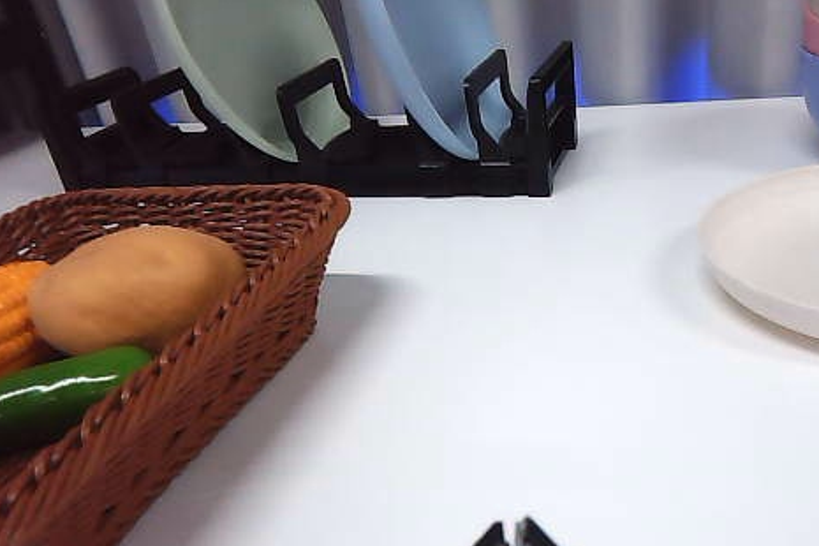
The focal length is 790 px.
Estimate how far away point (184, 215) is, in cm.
43.2
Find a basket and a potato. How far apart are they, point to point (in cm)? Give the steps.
Basket: at (29, 523), depth ≈ 21.9 cm
Potato: at (134, 286), depth ≈ 33.5 cm
Gap across the image ≈ 8.4 cm
Depth gap = 33.5 - 21.9 = 11.6 cm
Straight-line distance = sqrt(gap across the image^2 + depth gap^2) = sqrt(8.4^2 + 11.6^2) = 14.3 cm
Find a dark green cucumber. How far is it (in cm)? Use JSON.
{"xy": [25, 409], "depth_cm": 31.2}
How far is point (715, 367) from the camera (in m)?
0.358
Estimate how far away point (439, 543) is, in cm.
28.2
